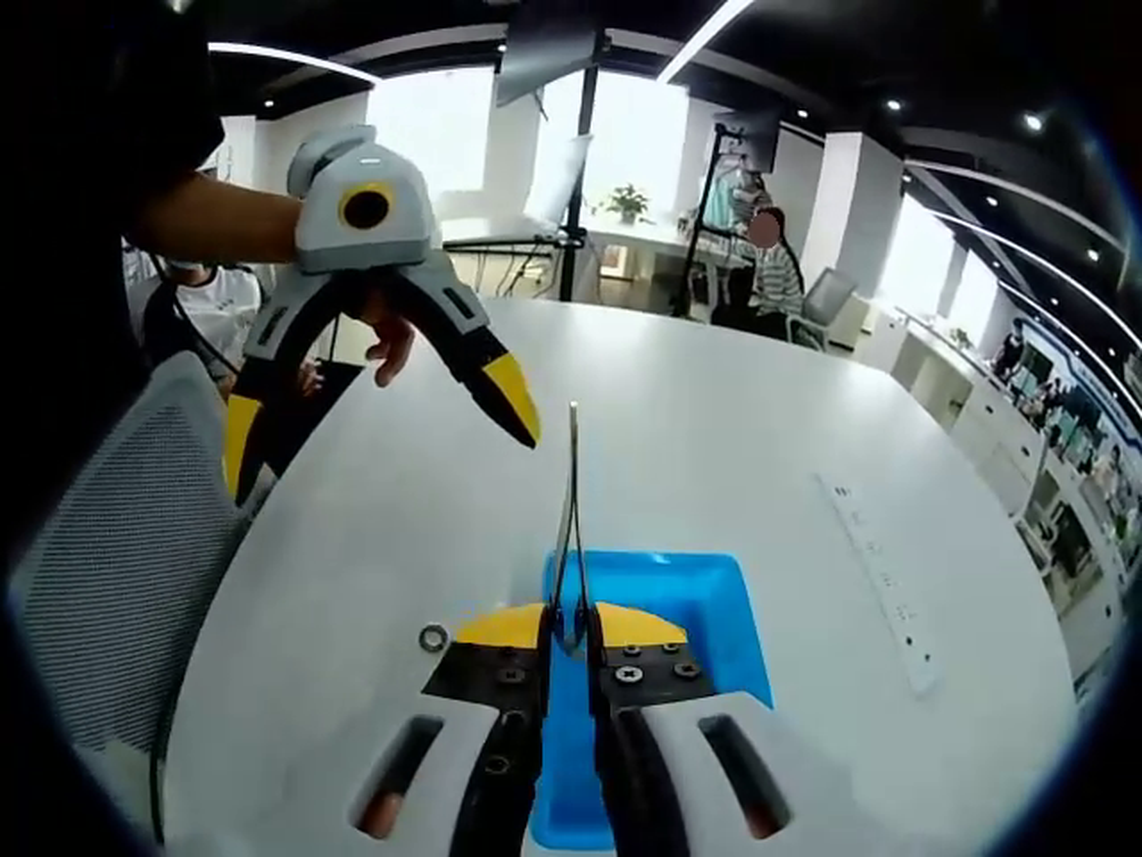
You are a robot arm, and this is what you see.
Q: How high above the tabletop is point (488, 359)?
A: It's 0.146 m up.
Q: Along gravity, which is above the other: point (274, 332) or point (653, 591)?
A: Point (274, 332) is higher.
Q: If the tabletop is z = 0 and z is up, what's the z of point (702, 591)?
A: Its height is 0.023 m.
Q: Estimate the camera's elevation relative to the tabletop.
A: The camera is at 0.235 m.
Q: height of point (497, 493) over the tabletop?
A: Its height is 0.000 m.
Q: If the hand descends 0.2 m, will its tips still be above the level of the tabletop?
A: no
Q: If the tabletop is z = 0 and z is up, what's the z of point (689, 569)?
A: Its height is 0.042 m.
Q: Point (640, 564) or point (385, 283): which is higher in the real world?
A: Point (385, 283) is higher.
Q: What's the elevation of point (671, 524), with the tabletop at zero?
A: Its height is 0.000 m.
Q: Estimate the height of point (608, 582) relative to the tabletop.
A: It's 0.030 m up.
